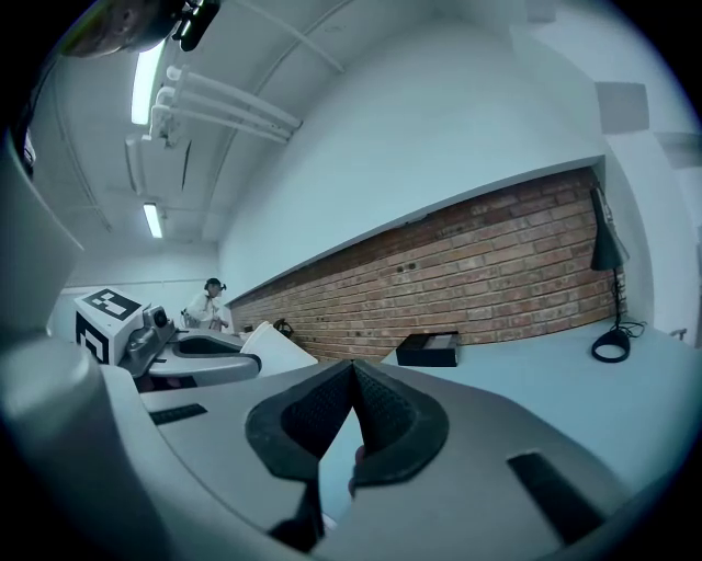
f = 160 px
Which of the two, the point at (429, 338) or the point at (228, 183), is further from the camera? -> The point at (228, 183).
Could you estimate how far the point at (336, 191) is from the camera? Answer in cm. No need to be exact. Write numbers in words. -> Ninety-seven centimetres.
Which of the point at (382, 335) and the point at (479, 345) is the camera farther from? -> The point at (382, 335).
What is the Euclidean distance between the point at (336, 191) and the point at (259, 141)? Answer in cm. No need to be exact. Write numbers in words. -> One hundred sixty-six centimetres.
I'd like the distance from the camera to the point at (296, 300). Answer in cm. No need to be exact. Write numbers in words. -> One hundred fifty-four centimetres.
